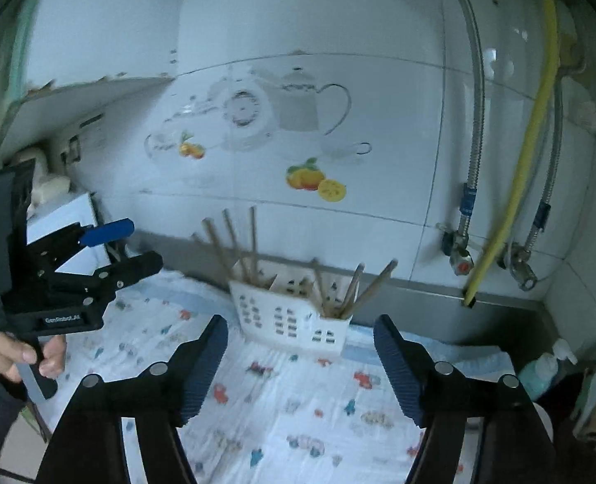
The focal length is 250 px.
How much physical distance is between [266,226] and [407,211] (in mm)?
246

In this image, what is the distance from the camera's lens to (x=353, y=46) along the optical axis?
0.907 feet

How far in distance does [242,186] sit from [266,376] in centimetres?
32.6

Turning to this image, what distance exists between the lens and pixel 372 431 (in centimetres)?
27.8

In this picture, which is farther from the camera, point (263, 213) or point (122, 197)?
point (122, 197)

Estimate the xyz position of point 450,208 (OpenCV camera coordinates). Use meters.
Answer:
(0.236, -0.055, 0.339)

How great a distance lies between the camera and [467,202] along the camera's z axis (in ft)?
0.967

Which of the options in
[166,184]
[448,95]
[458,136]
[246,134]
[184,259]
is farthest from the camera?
[184,259]

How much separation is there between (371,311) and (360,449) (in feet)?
0.829

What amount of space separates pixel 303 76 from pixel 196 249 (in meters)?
0.405

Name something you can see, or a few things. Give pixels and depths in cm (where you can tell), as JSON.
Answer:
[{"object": "white slotted utensil holder", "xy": [288, 319], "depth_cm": 37.2}, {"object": "white box", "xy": [65, 220]}, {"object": "patterned cloth", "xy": [300, 419], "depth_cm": 30.3}, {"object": "yellow hose", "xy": [519, 187]}, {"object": "blue soap bottle", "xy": [541, 370]}]

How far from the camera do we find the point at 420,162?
0.327m

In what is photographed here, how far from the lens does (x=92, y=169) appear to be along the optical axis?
55.2 cm

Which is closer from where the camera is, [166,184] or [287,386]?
[287,386]

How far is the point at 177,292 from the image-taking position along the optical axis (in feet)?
1.749

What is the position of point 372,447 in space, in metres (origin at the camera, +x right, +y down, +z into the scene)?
(0.104, 0.284, 0.256)

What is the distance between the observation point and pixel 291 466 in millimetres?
236

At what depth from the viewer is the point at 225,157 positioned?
42.0cm
